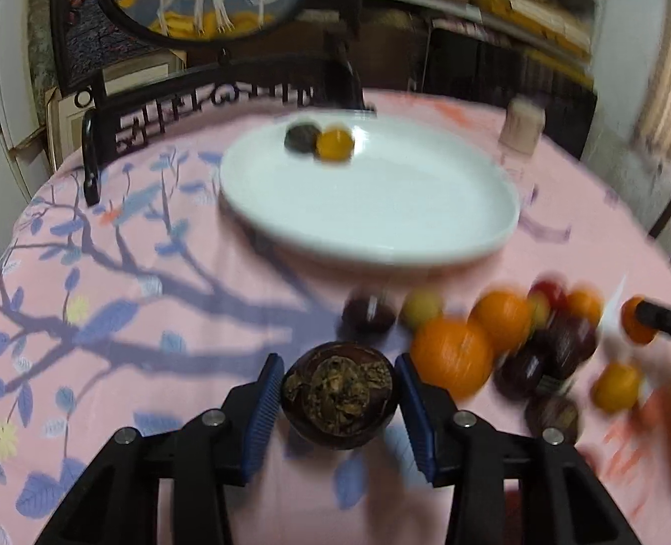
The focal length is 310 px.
**Question:** Could you tell me how far apart point [122, 296] and point [245, 380] really are in cm? Roughly is fine.
**Answer:** 11

**Question:** Is point [245, 380] or point [122, 296] the nearer one?
**Answer:** point [245, 380]

**Question:** Find the distance between point [396, 236] and point [308, 479]. Use cm. Roughly is fine.
**Answer:** 17

**Question:** what is distance of point [308, 479] to the camera
Use cm. Roughly is fine.
**Answer:** 11

**Question:** What is the distance between the camera and point [540, 252] in cm? Roughly is fine.
**Answer:** 24

**Question:** Would you say point [507, 459] sits under 10cm away from the camera?
**Answer:** yes

